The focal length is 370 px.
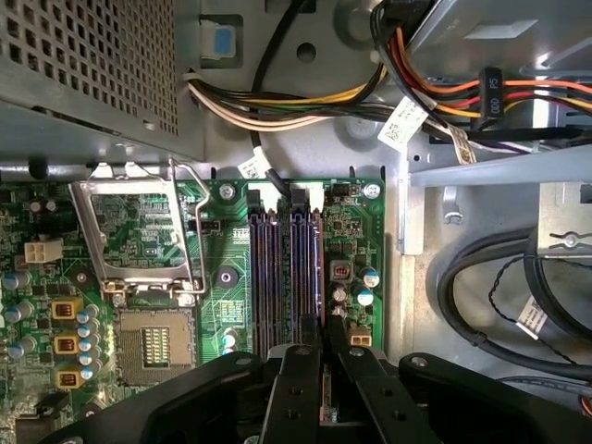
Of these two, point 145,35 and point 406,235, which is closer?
point 145,35

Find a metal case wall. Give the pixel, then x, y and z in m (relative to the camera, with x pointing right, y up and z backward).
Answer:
(402,232), at (0.055, -0.003, -0.190)

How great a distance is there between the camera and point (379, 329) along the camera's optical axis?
0.619ft

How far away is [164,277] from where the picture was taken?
7.08 inches

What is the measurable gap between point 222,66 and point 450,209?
0.440 ft

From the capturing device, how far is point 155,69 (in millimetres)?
127

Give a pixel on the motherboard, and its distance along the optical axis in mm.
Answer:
(356, 232), 184 mm

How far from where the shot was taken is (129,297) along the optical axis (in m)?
0.186

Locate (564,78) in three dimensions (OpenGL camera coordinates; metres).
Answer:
(0.119, 0.066, -0.161)

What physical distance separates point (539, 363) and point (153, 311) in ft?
0.653

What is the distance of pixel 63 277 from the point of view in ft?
0.611

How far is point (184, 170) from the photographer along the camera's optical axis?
17.2 centimetres

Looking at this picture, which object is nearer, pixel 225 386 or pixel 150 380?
pixel 225 386

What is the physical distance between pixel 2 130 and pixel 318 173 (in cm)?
13.2

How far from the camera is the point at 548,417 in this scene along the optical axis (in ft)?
0.259

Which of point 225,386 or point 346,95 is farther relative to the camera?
point 346,95

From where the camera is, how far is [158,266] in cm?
18.5

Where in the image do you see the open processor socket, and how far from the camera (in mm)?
(153,343), 189 mm

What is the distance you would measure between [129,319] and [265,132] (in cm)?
11.8

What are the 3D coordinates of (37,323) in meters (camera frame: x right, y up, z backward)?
(-0.135, -0.051, -0.188)
